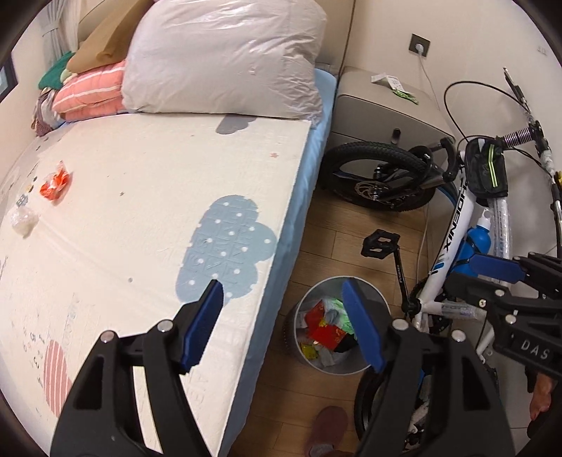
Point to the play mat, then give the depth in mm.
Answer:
(148, 197), 287 mm

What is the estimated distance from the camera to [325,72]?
0.633 m

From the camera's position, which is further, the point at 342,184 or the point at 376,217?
the point at 376,217

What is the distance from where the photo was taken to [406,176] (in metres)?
0.560

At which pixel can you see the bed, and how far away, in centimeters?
(301, 197), 33.3 centimeters

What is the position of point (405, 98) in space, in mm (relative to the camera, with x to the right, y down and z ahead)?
(447, -473, 584)

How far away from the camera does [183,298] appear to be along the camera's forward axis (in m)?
0.214

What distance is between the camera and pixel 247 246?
0.249 meters

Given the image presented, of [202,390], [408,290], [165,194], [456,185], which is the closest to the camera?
[202,390]

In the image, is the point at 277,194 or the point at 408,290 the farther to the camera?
the point at 408,290

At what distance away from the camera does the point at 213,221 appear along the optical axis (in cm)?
26.7

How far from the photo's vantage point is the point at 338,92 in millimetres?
562

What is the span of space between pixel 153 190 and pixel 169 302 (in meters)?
0.184

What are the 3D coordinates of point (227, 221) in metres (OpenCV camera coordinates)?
(-0.069, -0.008, 0.267)

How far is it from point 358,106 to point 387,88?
231 mm

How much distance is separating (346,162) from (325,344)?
1.852 feet

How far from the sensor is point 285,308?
68.2 centimetres

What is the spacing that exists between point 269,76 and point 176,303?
38.0 centimetres

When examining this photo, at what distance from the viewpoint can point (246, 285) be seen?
0.737 feet
